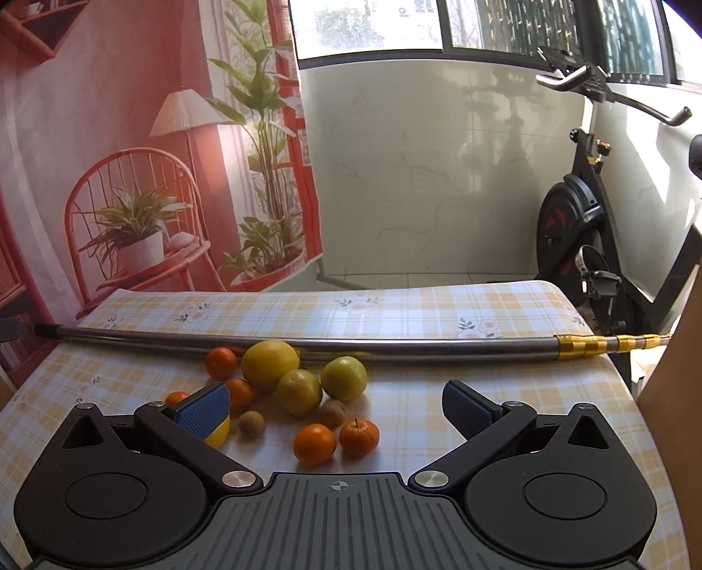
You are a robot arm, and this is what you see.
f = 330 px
Between the long metal pole at (395,347) and the checked tablecloth at (439,307), the more distant from the lens is the checked tablecloth.
The distance from the green-yellow citrus at (345,378) to pixel (103,219) is seventy-five centimetres.
Looking through the camera, the large lemon at (271,364) is about thirty-four centimetres away.
From where the picture was taken, pixel (236,360) is about forty centimetres away.
The z-distance from the camera to the green-yellow citrus at (345,378) is thirty-one centimetres.
The vector from the checked tablecloth at (439,307) to the long metal pole at (395,347) has a length of fourteen centimetres.
